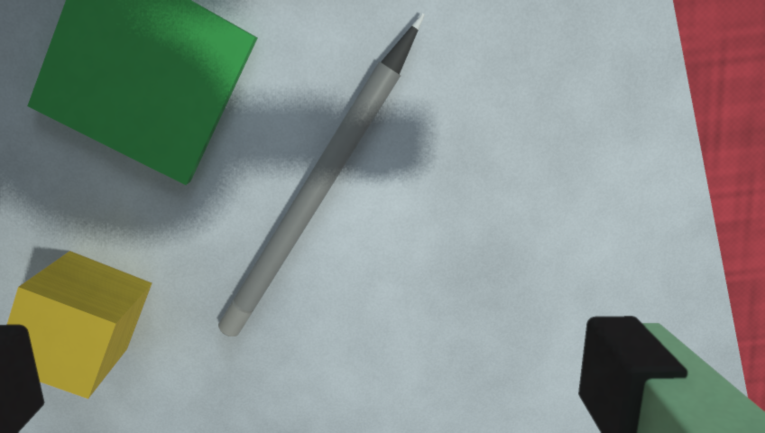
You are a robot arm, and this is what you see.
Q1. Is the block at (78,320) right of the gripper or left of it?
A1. Aligning the TCP with the block at (78,320) requires a shift to the left.

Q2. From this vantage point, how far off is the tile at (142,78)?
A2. The camera depth at the tile at (142,78) is 17.0 cm.

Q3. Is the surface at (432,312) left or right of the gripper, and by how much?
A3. I need to move sideways to line up with the surface at (432,312), and the move is 3.2 cm to the right.

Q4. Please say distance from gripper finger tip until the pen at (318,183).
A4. Straight-line range from the fingertips to the pen at (318,183): 10.1 cm.

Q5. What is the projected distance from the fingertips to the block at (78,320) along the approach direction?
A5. Ignoring sideways offset, the block at (78,320) is ahead of the fingertips along the gripper's axis by 7.8 cm.

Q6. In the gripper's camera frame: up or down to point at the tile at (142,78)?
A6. Per the wrist feed, pointing the jaws at the tile at (142,78) needs a move up.

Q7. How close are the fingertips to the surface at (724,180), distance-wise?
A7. The distance from the fingertips to the surface at (724,180) is 17.5 cm.

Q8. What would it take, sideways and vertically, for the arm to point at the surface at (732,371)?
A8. To aim the arm at the surface at (732,371), jog it 15.2 cm to the right and 7.7 cm down.

